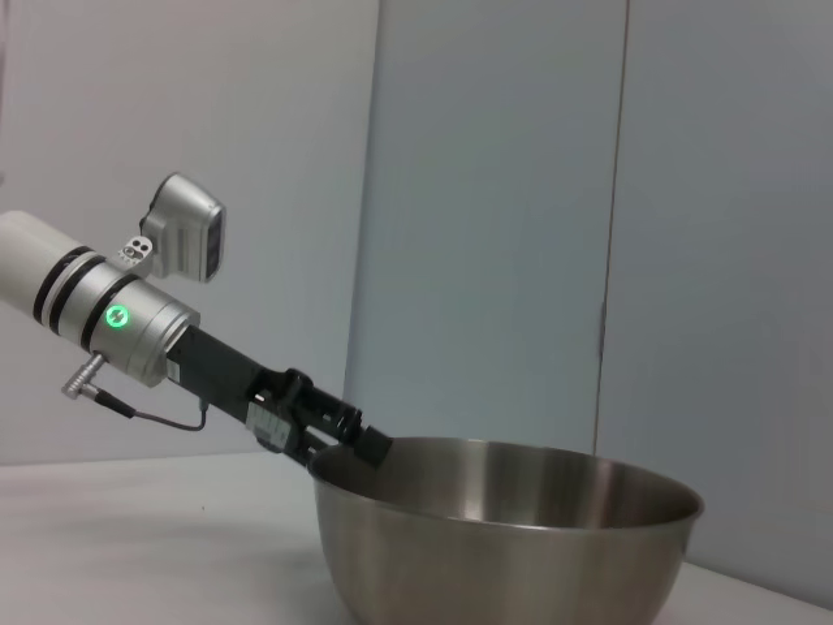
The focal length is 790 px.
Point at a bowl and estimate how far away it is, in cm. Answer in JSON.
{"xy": [466, 533], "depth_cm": 34.8}
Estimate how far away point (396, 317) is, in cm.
91.8
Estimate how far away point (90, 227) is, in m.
0.77
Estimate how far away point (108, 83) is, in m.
0.77
